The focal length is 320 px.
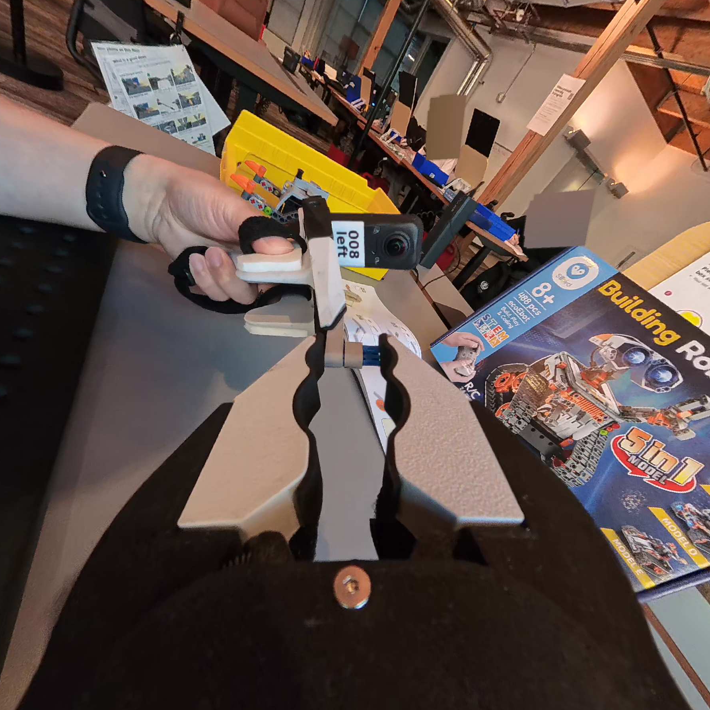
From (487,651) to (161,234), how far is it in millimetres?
295

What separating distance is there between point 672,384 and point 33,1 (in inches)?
196.93

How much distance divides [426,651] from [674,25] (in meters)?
6.68

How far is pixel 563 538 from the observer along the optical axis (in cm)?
5.9

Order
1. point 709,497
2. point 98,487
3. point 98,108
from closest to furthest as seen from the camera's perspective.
point 98,487 < point 709,497 < point 98,108

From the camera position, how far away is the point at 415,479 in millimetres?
70

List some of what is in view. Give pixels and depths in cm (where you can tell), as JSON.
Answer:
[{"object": "yellow bin", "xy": [298, 160], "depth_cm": 58.7}, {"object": "grey table", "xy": [162, 374], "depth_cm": 24.0}, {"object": "grey beam", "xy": [333, 350], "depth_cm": 14.3}, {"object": "instruction booklet", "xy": [374, 333]}, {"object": "blue toy robot box", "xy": [595, 395], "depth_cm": 32.5}]

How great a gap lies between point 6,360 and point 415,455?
22.8 centimetres

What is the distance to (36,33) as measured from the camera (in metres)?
2.41

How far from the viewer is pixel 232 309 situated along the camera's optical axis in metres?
0.26

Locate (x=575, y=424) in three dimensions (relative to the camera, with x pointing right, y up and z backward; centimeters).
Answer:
(22.7, -7.1, -32.5)

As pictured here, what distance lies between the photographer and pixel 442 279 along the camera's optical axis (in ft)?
2.68

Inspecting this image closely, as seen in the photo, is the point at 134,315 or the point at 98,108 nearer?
the point at 134,315

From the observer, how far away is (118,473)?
183 mm

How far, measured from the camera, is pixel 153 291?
11.59 inches

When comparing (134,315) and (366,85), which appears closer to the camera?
(134,315)

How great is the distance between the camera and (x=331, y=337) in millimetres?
151

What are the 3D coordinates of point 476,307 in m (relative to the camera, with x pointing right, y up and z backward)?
(1.052, 0.412, -2.768)
